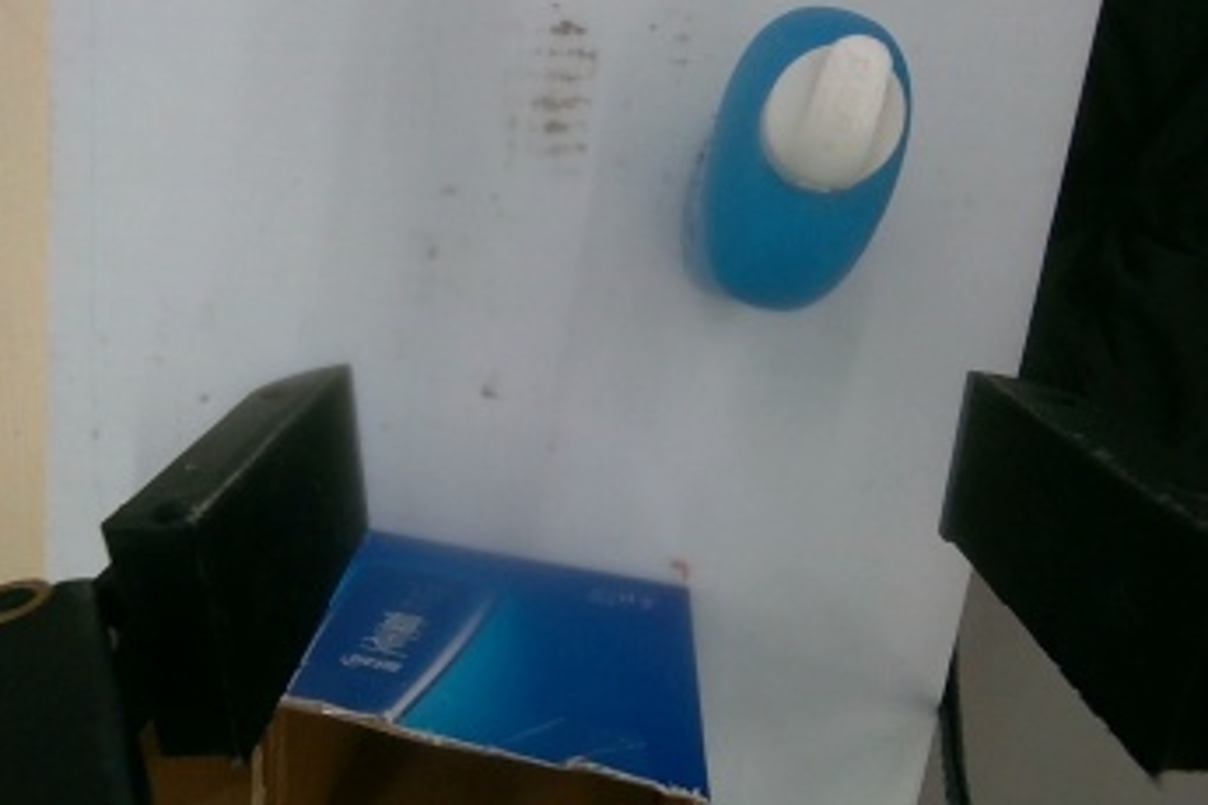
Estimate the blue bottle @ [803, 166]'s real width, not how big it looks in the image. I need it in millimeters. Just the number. 49
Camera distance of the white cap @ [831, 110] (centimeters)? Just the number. 17.3
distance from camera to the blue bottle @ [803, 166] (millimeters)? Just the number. 183
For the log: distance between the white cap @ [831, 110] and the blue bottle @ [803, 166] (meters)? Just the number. 0.015
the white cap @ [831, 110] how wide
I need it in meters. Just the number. 0.032
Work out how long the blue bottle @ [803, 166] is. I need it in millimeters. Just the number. 80
